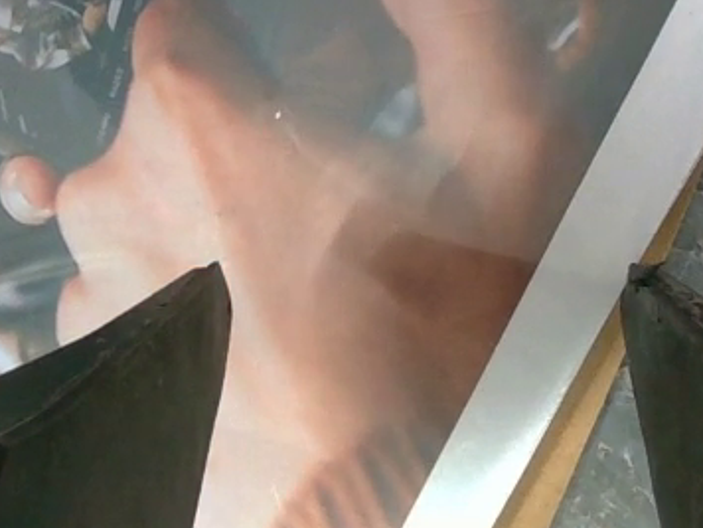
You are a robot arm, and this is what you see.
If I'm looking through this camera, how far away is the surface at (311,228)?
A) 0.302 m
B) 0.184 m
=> B
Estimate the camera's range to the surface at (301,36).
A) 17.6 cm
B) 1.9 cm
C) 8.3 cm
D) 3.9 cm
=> A
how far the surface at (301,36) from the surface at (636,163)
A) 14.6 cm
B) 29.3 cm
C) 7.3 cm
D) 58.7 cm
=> C
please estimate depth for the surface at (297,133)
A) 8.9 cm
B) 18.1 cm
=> B
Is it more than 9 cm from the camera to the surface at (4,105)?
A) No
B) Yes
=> B
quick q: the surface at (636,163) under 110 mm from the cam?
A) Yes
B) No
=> B
